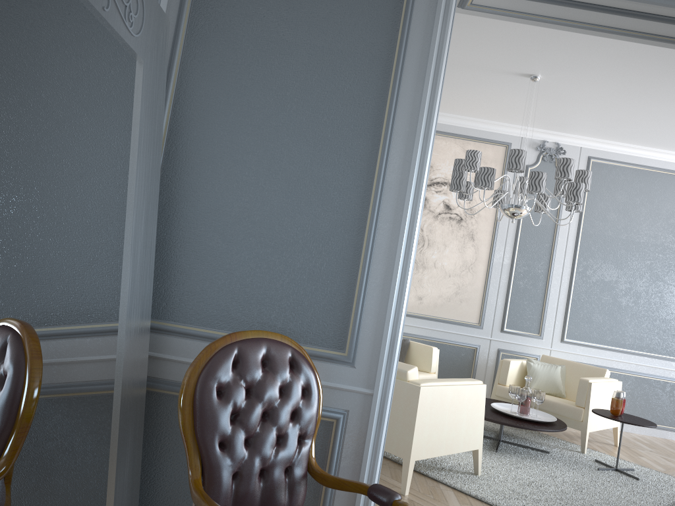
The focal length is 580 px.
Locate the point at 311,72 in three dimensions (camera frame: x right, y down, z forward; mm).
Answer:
(-92, -604, 2068)

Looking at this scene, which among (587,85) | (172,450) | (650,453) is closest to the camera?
(172,450)

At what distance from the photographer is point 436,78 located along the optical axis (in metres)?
2.08

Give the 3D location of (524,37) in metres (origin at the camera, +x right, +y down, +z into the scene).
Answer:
(1.21, -1.33, 3.77)

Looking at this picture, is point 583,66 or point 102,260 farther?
point 583,66

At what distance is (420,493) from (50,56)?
266 cm

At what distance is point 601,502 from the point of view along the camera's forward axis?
10.9ft

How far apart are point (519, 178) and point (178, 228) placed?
11.2 feet

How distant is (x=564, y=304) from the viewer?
5.66 meters

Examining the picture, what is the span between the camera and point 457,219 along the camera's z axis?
5701 mm

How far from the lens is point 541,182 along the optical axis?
12.6 ft

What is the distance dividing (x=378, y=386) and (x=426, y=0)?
1369mm

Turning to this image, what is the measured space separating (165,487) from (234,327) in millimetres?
591

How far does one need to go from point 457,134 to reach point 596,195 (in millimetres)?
1483

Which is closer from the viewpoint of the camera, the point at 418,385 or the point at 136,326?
the point at 136,326

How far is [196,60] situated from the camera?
207cm

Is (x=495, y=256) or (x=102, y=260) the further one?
(x=495, y=256)

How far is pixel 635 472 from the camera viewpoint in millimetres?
4103

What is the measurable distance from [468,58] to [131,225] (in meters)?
3.25

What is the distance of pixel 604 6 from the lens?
2167 mm

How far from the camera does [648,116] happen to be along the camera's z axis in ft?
15.9

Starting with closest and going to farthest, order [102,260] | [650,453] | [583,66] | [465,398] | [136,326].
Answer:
[102,260]
[136,326]
[465,398]
[583,66]
[650,453]

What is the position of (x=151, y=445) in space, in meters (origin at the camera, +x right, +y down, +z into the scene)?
(-0.64, 0.70, 2.00)
